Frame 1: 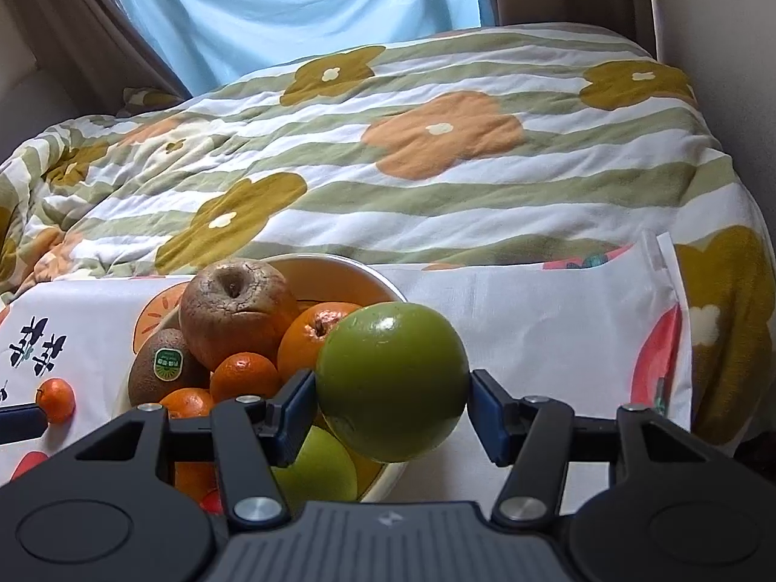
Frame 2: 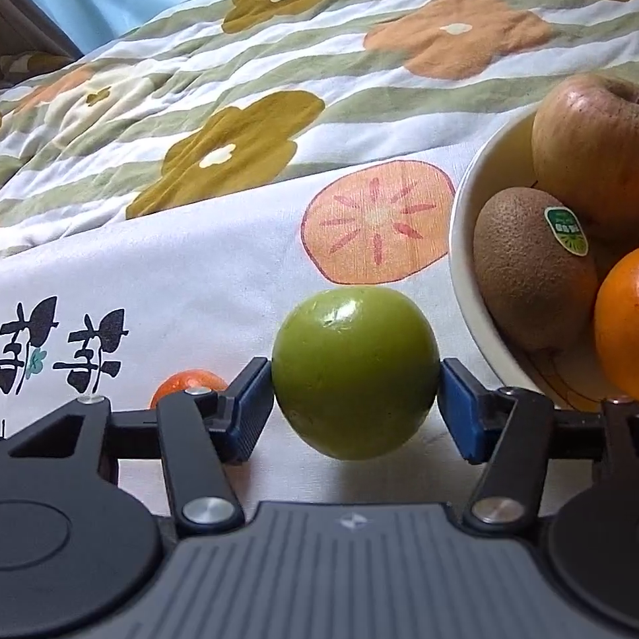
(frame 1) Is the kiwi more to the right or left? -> left
